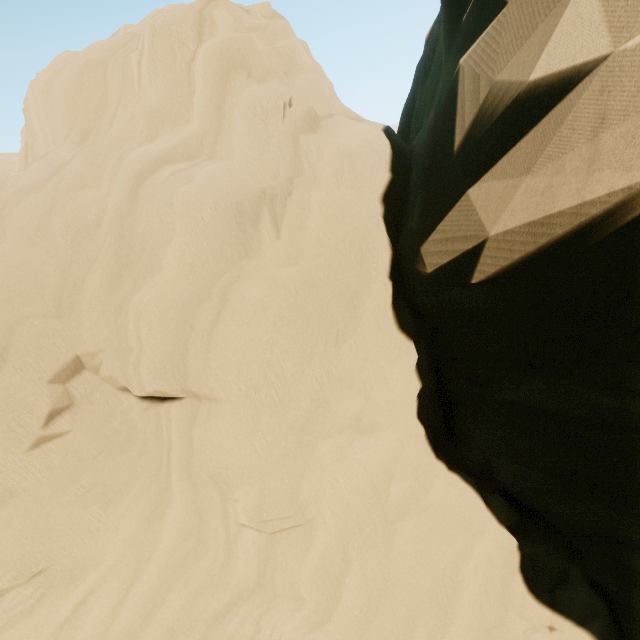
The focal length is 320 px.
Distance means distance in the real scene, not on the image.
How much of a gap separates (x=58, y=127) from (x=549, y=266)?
11299mm

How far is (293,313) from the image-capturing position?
5.59 meters

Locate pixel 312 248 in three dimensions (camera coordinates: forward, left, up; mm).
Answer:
(6363, 149, 1422)

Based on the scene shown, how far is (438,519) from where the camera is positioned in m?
7.60

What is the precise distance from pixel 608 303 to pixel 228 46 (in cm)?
798

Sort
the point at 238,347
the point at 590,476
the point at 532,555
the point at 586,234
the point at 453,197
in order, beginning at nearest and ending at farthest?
the point at 586,234 → the point at 453,197 → the point at 238,347 → the point at 590,476 → the point at 532,555

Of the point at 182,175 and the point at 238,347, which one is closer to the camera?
the point at 238,347

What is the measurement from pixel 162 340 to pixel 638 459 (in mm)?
8095

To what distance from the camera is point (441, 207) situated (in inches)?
192

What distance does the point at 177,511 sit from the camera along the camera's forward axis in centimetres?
666

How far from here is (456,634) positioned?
23.7ft

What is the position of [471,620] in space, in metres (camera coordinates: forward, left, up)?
(7.35, -3.48, -6.90)

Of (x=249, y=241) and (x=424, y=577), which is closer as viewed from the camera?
(x=249, y=241)

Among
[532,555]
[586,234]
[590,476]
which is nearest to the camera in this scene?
[586,234]

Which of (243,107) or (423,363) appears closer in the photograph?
(243,107)

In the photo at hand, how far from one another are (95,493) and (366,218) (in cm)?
788

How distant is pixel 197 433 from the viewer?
588 cm

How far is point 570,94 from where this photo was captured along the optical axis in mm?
3098

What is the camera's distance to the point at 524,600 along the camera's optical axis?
7590mm

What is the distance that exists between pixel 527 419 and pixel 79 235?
9.56 meters

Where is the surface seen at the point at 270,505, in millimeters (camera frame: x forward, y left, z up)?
(5641, 873, -3270)

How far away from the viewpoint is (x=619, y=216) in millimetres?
3117

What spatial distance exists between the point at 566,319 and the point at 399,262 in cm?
292
